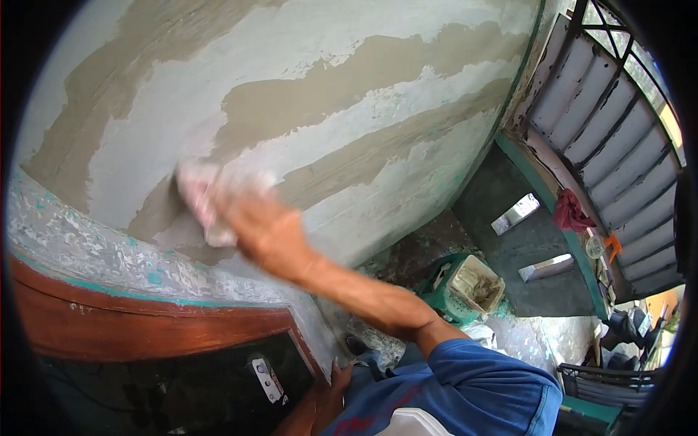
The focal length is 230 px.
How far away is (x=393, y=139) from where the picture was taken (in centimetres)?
47.9

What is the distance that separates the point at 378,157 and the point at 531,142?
27.18 inches

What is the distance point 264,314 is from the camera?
0.69 meters

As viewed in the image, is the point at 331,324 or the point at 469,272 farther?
the point at 331,324

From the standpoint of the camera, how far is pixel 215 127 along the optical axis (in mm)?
234

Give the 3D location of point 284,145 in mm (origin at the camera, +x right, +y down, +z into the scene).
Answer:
(-107, -124, 336)

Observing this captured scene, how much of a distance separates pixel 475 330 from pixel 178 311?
1.49 m

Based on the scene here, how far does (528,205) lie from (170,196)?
166.6 cm

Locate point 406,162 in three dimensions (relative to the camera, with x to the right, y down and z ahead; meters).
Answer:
(0.159, -0.173, 0.611)

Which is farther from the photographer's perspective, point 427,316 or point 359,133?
point 359,133

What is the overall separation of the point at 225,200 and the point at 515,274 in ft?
5.00

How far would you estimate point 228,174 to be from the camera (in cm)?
29.7

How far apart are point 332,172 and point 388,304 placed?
0.29 meters

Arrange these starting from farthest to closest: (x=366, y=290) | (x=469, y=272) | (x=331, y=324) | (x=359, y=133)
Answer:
(x=331, y=324) → (x=469, y=272) → (x=359, y=133) → (x=366, y=290)

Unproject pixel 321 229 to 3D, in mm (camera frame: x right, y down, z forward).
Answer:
(-90, 22, 694)

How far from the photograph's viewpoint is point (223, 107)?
0.22 m

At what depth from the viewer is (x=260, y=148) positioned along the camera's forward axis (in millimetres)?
312

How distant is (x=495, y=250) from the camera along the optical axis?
124.1 centimetres

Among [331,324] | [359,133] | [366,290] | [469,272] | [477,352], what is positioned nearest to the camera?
[477,352]

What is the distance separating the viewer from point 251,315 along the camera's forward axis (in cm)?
60.5

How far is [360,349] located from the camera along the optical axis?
1.21 meters

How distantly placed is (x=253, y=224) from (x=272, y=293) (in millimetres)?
679
